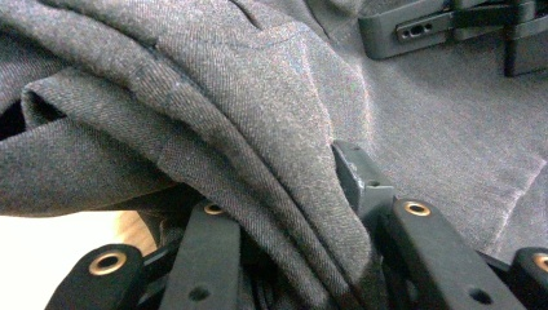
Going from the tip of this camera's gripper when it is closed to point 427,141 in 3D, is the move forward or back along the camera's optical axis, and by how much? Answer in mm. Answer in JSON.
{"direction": "forward", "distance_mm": 29}

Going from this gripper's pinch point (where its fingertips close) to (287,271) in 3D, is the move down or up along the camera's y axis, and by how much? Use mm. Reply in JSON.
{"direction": "down", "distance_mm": 22}

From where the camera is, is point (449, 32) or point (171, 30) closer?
point (171, 30)

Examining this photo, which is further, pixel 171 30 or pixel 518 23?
pixel 518 23

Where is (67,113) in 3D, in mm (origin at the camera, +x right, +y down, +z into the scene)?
(-48, -10, 65)

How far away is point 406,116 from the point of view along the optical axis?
0.501 ft

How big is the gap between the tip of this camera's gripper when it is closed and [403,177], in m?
0.051

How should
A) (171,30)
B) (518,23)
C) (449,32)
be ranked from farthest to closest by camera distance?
(449,32) > (518,23) > (171,30)

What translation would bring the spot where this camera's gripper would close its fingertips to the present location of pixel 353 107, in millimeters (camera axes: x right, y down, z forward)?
(28, -30, 19)

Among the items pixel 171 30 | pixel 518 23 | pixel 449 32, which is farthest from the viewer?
pixel 449 32

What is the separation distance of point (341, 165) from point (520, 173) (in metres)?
0.102

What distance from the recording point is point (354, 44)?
0.520 ft

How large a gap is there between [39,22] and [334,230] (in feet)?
0.273

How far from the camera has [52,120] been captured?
69 millimetres

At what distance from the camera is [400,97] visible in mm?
157

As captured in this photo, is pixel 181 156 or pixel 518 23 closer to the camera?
pixel 181 156

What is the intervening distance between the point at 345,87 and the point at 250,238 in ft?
0.293

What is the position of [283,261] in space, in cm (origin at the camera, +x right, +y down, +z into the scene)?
(0.2, 2.6, 7.0)

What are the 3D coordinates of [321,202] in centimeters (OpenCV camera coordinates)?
(1.1, 1.1, 6.8)

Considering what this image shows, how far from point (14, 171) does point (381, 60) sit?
0.162 m

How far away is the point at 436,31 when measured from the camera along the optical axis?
0.458 feet

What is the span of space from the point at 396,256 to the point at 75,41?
0.090 metres

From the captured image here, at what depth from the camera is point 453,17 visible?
0.130 metres

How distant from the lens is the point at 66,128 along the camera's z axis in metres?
0.067

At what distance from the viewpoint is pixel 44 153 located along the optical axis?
66 millimetres

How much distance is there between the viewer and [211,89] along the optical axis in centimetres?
6.4

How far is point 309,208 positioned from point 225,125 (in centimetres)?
2.8
